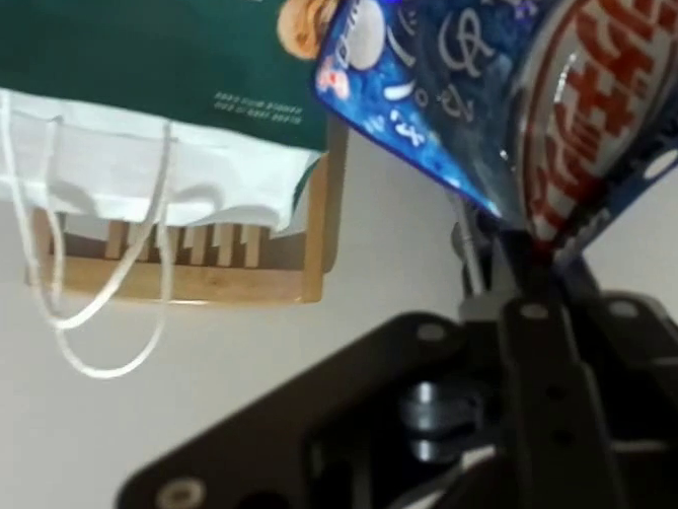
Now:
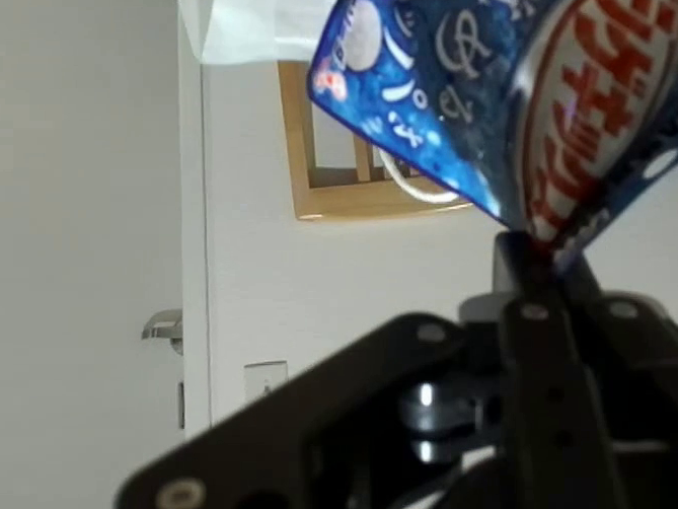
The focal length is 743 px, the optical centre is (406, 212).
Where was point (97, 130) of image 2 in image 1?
out of view
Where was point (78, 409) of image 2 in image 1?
out of view
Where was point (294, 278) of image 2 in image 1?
[7, 348]
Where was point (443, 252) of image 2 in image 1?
[179, 348]
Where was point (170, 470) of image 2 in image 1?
on the gripper
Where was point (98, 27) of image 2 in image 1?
out of view
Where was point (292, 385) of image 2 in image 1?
on the gripper
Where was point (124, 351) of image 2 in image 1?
out of view
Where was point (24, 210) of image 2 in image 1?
out of view
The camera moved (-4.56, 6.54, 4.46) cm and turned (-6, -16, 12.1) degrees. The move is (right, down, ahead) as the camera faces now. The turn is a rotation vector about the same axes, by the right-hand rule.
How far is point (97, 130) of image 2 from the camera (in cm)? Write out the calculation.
Same point in image 1: out of view, so can't triangulate
Estimated depth ≈ 195.3 cm
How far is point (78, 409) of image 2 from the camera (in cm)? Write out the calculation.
Same point in image 1: out of view, so can't triangulate
Estimated depth ≈ 175.2 cm
